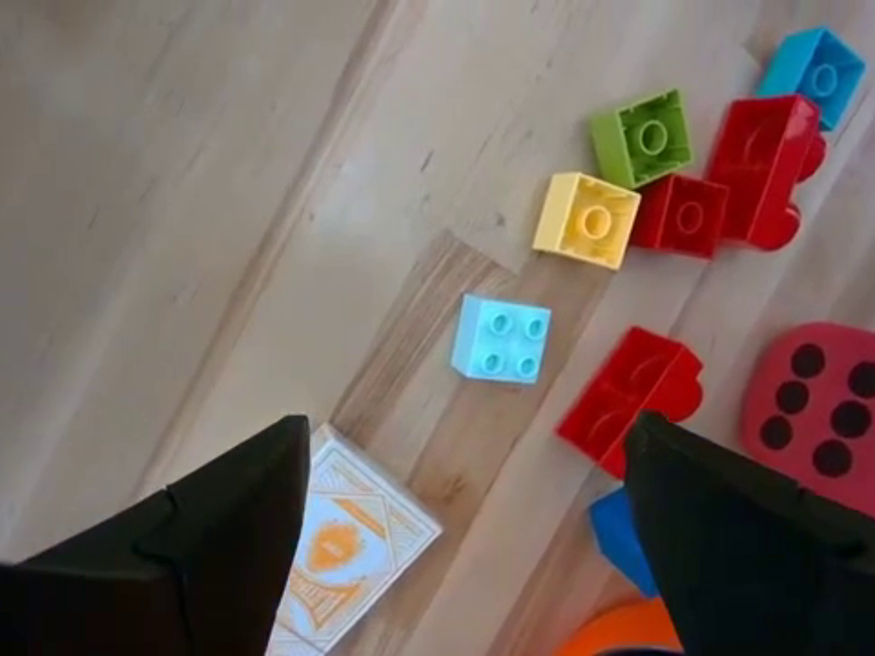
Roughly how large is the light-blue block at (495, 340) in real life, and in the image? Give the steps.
True span ≈ 3.6 cm
Opposite edges: (457, 333), (543, 349)
Apparent span = √((543 - 457)² + (349 - 333)²) = 87 px
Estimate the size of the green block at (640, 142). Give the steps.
True span ≈ 3.7 cm
Opposite edges: (597, 157), (686, 128)
Apparent span = √((686 - 597)² + (157 - 128)²) = 94 px
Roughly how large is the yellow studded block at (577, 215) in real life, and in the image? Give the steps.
True span ≈ 3.6 cm
Opposite edges: (543, 206), (629, 230)
Apparent span = √((629 - 543)² + (230 - 206)²) = 89 px
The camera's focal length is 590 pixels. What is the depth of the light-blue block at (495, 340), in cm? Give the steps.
Depth = focal length · true span / apparent span = 590 · 3.6 / 87 = 24.4 cm
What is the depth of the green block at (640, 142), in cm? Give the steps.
Depth = focal length · true span / apparent span = 590 · 3.7 / 94 = 23.2 cm
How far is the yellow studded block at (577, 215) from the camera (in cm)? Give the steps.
Depth = focal length · true span / apparent span = 590 · 3.6 / 89 = 23.9 cm
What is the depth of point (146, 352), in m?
0.215
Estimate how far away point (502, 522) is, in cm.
27.9
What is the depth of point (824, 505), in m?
0.069
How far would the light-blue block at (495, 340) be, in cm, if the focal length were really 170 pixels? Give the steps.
Depth = focal length · true span / apparent span = 170 · 3.6 / 87 = 7.0 cm
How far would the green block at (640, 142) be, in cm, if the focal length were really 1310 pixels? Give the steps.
Depth = focal length · true span / apparent span = 1310 · 3.7 / 94 = 51.6 cm
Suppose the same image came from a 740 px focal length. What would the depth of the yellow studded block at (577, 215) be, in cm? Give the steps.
Depth = focal length · true span / apparent span = 740 · 3.6 / 89 = 29.9 cm
